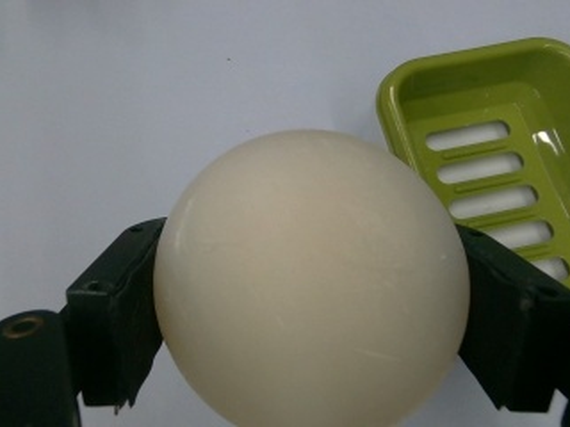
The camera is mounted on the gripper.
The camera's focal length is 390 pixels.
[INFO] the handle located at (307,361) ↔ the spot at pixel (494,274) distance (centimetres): Not in view
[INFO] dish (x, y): (508,168)
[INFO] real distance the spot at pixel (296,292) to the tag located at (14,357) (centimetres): Not in the image
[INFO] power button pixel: Not in the image
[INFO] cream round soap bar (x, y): (312,281)
